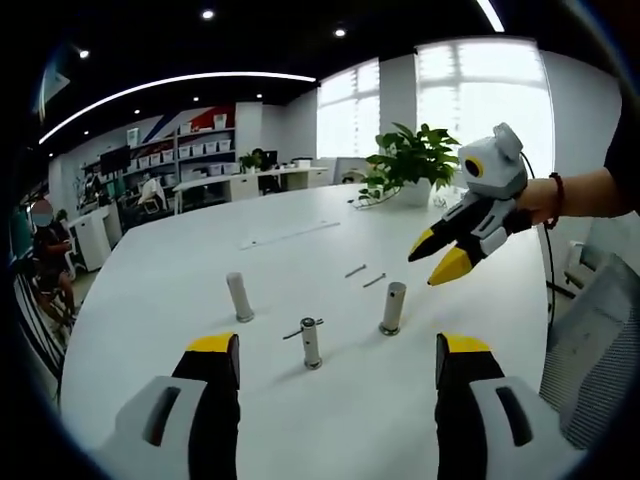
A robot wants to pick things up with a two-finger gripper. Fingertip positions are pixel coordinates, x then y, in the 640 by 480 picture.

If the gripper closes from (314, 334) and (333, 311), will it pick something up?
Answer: No

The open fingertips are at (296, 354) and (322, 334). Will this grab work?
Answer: Yes

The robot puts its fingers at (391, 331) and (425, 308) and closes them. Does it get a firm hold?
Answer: No

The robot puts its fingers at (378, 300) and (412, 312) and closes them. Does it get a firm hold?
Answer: Yes

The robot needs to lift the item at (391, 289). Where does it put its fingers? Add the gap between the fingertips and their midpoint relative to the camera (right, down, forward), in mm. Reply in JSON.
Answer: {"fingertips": [[375, 305], [410, 312]], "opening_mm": 42, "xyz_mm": [68, 74, 225]}

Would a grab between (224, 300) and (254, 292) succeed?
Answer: Yes

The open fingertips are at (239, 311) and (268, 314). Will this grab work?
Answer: No

